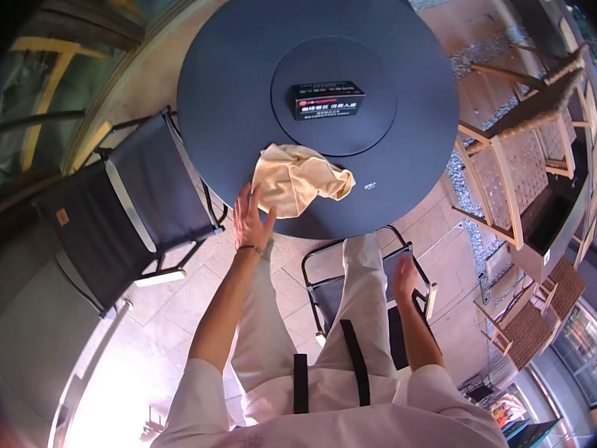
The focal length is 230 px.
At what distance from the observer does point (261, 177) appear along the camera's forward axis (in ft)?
1.768

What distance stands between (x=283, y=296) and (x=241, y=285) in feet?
2.949

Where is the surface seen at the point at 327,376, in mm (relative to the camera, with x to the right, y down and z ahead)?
(62, 335, 421)

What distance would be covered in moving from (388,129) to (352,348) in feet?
1.844

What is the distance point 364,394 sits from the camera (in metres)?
0.382

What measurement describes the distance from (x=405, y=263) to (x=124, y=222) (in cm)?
98.0

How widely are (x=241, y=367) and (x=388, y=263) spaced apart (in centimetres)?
67.3

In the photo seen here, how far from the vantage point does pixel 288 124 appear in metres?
0.518

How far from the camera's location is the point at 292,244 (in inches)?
45.88

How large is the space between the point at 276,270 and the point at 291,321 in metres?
0.354

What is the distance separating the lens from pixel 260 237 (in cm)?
49.5

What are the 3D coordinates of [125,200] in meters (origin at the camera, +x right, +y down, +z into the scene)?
(-0.668, -0.095, 0.697)

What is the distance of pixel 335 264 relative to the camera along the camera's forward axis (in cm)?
118.8

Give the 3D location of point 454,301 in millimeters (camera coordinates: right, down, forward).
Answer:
(1310, 650, 1515)

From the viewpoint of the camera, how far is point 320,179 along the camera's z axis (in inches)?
22.16

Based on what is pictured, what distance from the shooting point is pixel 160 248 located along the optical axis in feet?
2.653

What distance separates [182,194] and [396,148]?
27.49 inches

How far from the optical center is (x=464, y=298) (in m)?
1.521
